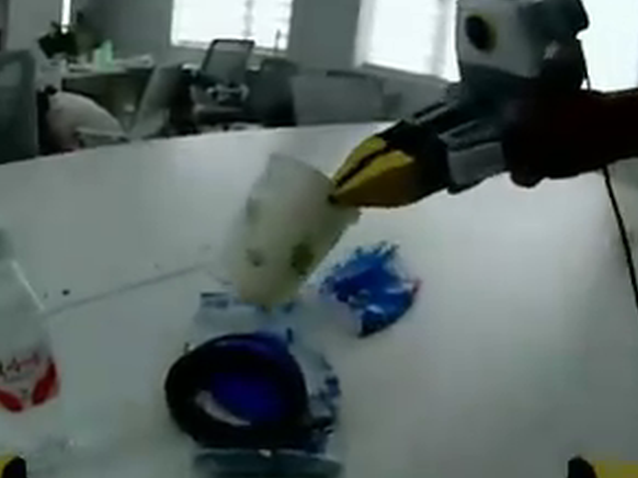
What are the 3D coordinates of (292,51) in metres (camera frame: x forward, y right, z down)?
(3.366, -0.205, -1.435)

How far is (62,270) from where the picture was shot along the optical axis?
0.502 metres

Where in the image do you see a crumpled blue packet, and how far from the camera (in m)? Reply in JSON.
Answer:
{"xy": [369, 288], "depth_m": 0.526}

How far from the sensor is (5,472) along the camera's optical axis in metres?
0.080

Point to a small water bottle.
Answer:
(7, 329)

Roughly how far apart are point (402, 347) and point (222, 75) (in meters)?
2.956

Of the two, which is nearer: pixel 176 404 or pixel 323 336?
pixel 176 404

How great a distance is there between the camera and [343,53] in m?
3.054

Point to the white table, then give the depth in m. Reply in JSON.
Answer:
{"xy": [474, 437], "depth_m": 0.342}

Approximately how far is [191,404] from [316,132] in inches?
36.33

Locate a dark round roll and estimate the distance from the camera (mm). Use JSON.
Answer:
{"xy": [240, 389], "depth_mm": 361}

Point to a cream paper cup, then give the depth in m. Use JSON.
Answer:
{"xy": [283, 229], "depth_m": 0.265}

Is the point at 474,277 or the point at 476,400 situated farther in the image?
the point at 474,277

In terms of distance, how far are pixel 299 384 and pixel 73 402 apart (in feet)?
0.630

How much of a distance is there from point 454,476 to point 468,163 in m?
0.229

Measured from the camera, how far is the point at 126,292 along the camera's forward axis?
47.8cm

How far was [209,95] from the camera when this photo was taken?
289.0cm

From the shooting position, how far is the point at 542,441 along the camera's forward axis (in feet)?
1.100

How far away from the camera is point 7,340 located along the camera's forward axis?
0.218 m

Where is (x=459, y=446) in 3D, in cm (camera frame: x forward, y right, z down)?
(33.4, 11.2, 16.5)

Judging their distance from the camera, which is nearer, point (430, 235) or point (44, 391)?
point (44, 391)

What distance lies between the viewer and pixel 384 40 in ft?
9.394
